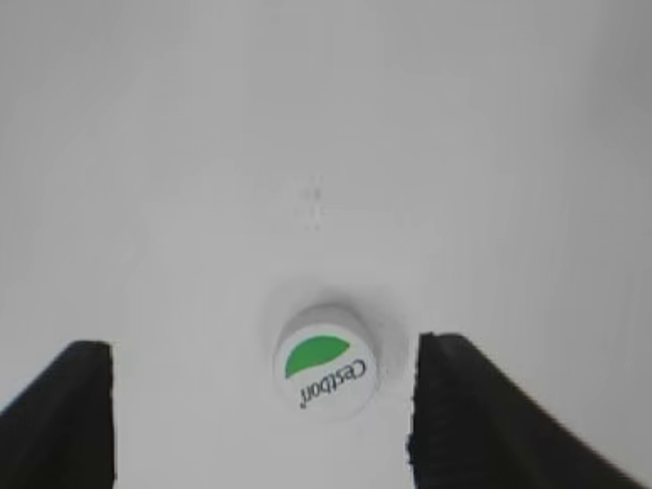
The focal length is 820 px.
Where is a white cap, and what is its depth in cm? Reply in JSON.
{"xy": [326, 378], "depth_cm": 24.1}
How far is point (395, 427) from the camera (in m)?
0.256
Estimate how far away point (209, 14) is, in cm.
23.7
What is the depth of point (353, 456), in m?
0.260
